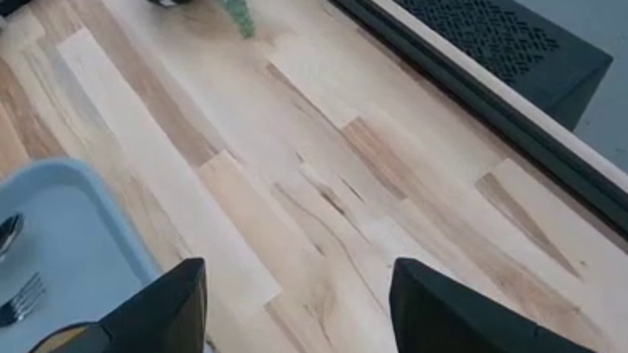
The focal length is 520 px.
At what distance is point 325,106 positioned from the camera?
1.689 ft

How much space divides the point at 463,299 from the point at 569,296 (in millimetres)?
363

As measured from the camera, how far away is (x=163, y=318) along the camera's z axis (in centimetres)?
7.4

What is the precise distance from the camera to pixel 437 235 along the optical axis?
1.437 ft

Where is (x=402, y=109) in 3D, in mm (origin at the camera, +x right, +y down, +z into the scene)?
(80, -62, 501)

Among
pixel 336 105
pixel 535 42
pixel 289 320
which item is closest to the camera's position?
pixel 289 320

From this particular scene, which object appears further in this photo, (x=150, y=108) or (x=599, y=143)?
(x=599, y=143)

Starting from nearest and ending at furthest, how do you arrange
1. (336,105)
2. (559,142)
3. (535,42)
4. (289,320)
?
1. (289,320)
2. (559,142)
3. (336,105)
4. (535,42)

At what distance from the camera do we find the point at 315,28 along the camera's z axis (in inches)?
22.28

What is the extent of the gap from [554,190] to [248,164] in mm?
261

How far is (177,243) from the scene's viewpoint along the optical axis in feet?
1.507

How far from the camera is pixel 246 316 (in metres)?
0.420

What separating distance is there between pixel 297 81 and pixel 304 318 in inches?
9.51

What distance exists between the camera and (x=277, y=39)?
0.565 metres

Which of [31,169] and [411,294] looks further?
[31,169]

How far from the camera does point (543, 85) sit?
32.20 inches

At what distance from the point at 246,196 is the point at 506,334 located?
16.18 inches

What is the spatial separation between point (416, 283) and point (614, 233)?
39.1cm

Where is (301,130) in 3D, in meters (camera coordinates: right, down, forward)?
(-0.014, -0.044, 0.503)

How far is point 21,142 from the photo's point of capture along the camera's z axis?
1.768 ft

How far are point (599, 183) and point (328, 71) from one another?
257 millimetres

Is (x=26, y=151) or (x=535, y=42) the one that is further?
(x=535, y=42)

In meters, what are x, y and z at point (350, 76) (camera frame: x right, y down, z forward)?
(0.034, -0.099, 0.528)
